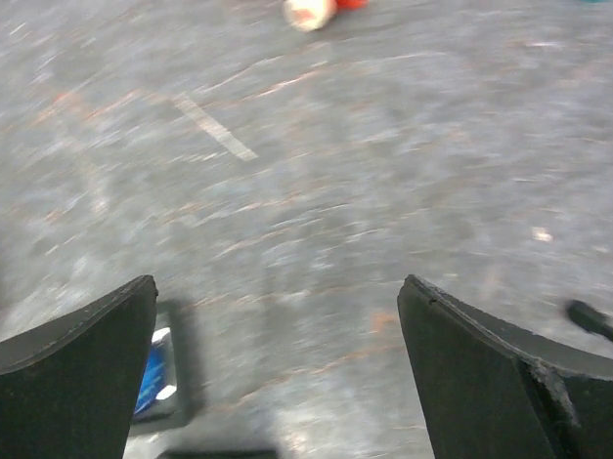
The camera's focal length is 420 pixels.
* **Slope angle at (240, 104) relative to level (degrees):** 0 degrees
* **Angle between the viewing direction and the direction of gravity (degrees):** 15 degrees
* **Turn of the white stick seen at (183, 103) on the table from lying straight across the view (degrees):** 40 degrees
